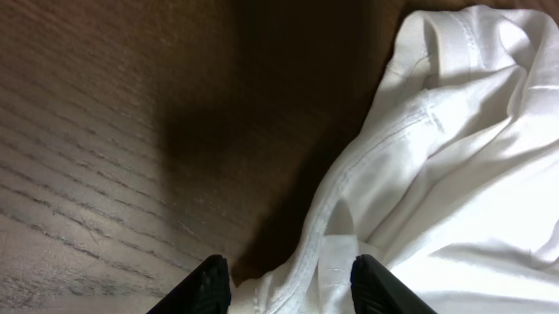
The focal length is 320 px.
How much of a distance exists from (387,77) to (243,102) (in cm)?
7.2

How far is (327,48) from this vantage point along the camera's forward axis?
0.500 feet

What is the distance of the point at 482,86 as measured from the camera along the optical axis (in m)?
0.138

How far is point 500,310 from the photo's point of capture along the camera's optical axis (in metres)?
0.155

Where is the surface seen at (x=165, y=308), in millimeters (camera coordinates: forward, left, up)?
(63, 22, -29)

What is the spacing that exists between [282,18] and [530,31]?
0.115m

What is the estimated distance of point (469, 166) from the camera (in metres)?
0.141

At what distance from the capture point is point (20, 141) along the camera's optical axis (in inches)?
4.86

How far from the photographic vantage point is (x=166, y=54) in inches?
5.25

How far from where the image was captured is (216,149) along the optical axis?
14.4 cm

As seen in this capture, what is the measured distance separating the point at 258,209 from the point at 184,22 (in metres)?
0.087

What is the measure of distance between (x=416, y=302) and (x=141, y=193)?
0.114 m

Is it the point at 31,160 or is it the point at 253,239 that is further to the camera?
the point at 253,239

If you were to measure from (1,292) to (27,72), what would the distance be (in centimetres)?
8.5

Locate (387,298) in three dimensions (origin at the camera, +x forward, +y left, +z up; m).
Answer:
(0.065, -0.022, -0.029)

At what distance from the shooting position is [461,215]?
135mm

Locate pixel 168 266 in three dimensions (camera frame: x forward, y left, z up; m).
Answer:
(0.145, 0.049, -0.049)

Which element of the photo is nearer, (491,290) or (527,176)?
(527,176)

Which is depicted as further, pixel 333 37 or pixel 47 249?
pixel 333 37

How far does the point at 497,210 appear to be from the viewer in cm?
14.2

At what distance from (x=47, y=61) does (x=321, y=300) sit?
135mm
